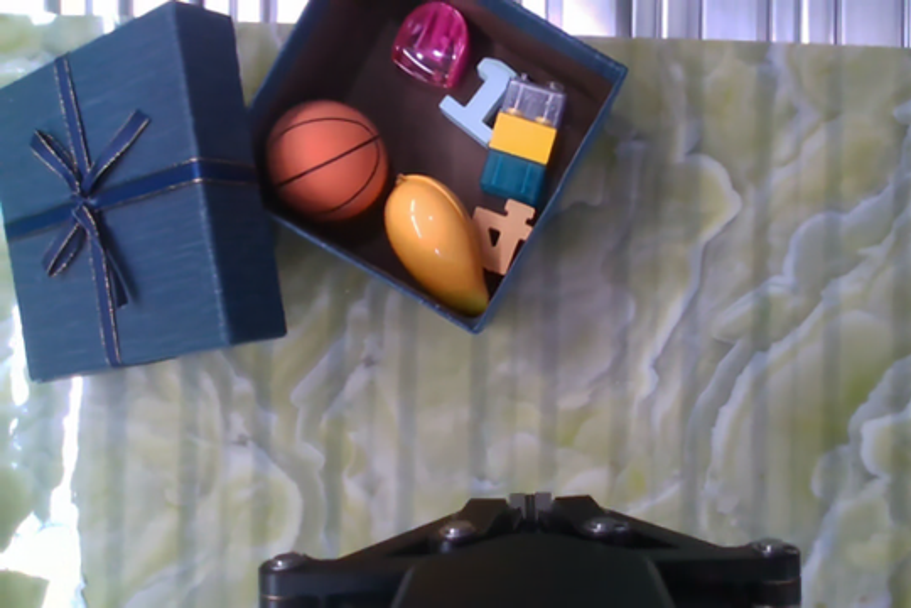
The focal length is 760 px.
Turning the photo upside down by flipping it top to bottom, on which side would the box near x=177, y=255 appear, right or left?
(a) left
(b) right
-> a
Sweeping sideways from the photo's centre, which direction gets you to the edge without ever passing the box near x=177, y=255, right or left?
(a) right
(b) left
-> a
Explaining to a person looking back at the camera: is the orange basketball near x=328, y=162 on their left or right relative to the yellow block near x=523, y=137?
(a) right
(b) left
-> a
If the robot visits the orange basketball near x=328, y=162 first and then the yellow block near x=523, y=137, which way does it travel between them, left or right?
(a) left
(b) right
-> b
